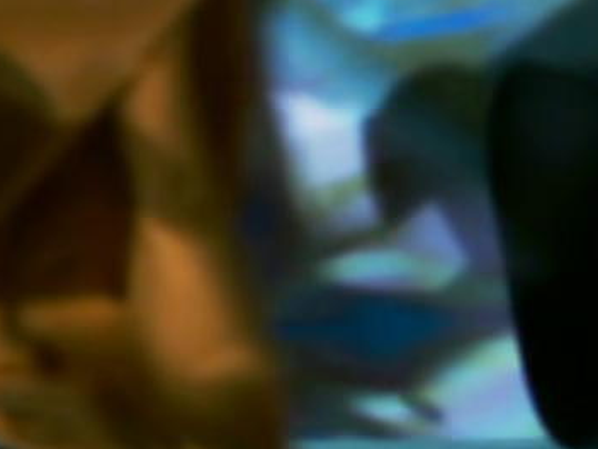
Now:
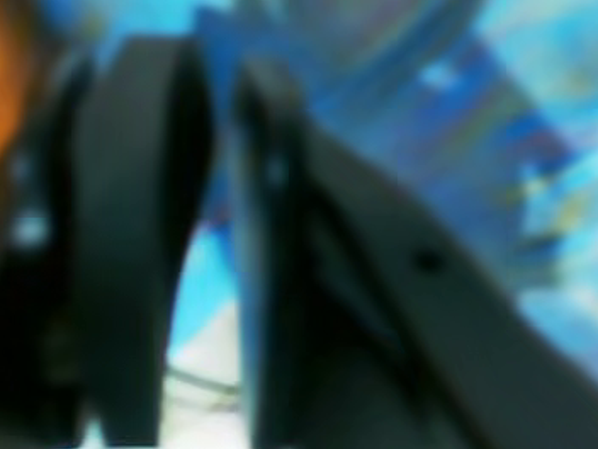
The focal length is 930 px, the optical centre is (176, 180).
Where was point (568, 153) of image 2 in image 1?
out of view
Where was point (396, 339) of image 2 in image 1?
on the gripper
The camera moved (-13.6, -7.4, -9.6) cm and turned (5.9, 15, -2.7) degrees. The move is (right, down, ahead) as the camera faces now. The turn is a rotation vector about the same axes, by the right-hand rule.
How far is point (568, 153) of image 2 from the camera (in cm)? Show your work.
Match in image 1: out of view, so can't triangulate
Depth by eye ≈ 20.5 cm
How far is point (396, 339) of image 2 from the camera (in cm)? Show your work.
Match in image 1: it moves with the camera, so can't triangulate
Depth by eye ≈ 7.7 cm
